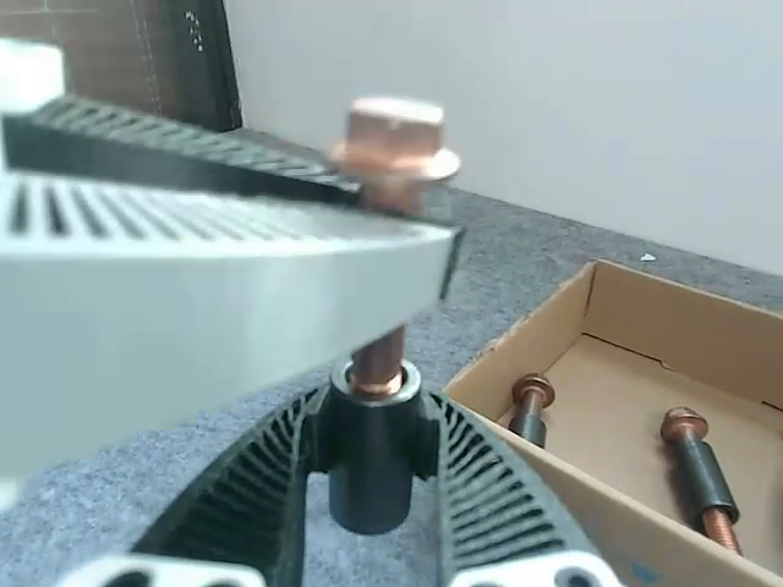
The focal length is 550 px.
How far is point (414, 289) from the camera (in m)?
0.088
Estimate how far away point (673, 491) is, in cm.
24.8
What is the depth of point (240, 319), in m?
0.063
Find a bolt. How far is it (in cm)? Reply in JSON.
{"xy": [683, 428], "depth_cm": 25.9}
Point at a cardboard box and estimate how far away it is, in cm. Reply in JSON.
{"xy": [631, 345], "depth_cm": 32.5}
